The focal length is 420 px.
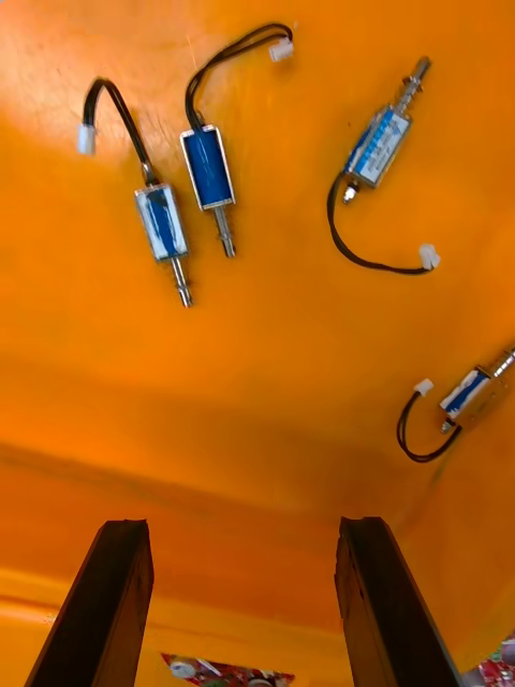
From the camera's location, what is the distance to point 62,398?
0.699 ft

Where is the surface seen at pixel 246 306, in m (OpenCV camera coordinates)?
(0.000, -0.013, 0.201)

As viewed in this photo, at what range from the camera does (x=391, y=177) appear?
184 mm

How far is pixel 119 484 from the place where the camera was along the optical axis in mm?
225

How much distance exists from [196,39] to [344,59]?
5.9 cm

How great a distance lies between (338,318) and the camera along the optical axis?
0.673 ft

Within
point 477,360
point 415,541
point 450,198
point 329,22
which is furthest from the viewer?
point 415,541

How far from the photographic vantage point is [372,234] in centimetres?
19.2

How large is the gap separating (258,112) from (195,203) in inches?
1.78

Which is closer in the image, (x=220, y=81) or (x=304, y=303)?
(x=220, y=81)

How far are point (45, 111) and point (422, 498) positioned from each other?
0.27 m

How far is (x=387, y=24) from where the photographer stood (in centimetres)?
16.4

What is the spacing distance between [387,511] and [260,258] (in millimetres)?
168

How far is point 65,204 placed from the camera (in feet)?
0.59

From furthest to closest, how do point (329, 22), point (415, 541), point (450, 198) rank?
point (415, 541) → point (450, 198) → point (329, 22)

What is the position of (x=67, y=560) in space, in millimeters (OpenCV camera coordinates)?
(-78, 98, 180)

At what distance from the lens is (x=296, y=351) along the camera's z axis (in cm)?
21.0

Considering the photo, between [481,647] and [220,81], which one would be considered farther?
[481,647]

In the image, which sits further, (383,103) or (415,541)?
(415,541)

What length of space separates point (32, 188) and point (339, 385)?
0.17 meters

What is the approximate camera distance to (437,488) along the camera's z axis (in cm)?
23.9

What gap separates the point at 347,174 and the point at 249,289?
0.07 m

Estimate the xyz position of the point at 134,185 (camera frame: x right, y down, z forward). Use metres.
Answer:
(-0.048, -0.063, 0.180)
